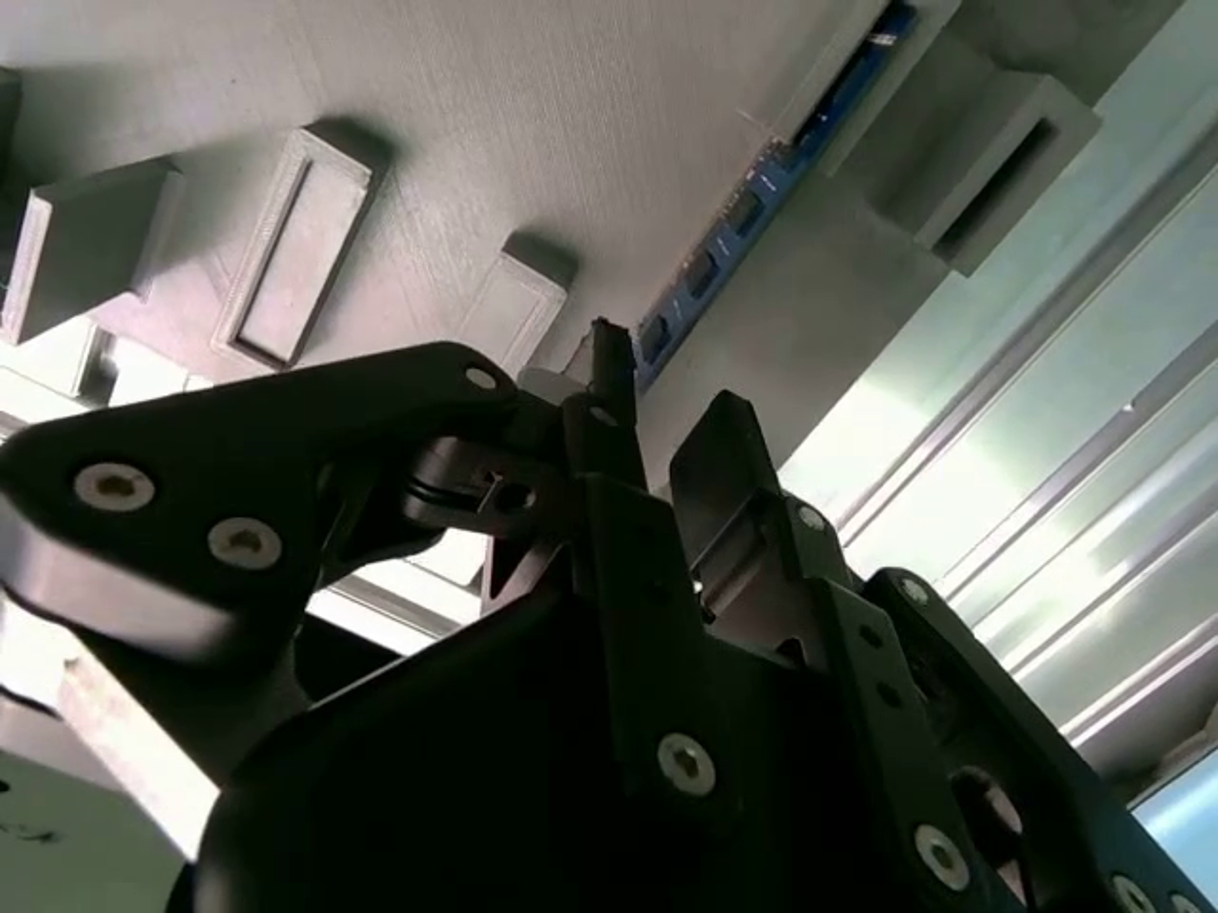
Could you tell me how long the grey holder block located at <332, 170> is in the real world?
57 mm.
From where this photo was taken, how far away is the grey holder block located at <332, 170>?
154 mm.
